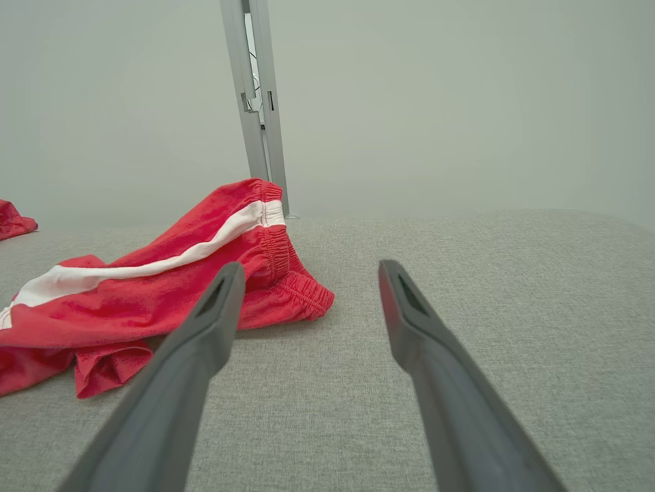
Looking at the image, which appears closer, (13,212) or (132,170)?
(13,212)

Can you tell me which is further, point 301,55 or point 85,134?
point 85,134

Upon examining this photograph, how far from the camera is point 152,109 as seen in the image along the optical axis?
656mm

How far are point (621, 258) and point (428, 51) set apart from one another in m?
0.450

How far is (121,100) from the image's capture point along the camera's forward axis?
2.122 feet

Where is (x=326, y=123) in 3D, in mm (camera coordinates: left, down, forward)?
(1, -242, 668)

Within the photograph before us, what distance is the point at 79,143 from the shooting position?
69.2 cm

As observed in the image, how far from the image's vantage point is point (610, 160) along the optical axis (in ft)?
2.273

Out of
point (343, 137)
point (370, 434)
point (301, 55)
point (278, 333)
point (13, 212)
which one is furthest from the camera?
point (343, 137)

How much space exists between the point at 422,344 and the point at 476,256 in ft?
0.996

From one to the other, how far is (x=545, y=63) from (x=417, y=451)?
68.9cm

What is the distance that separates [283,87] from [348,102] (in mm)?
127

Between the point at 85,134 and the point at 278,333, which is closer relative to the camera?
the point at 278,333

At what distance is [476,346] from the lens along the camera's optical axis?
250mm

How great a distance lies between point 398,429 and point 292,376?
0.243ft

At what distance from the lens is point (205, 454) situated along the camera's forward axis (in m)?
0.186

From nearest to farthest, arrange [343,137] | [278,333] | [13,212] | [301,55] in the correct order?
1. [278,333]
2. [13,212]
3. [301,55]
4. [343,137]

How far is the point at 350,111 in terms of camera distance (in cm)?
65.6

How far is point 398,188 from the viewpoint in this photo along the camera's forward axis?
28.82 inches

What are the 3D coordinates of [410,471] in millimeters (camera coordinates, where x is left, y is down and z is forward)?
(-44, 120, 182)

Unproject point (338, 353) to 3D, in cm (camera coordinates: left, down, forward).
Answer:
(-0.8, 7.8, 24.5)

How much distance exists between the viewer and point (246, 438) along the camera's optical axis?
0.195 m

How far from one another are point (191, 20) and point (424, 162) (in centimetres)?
51.5
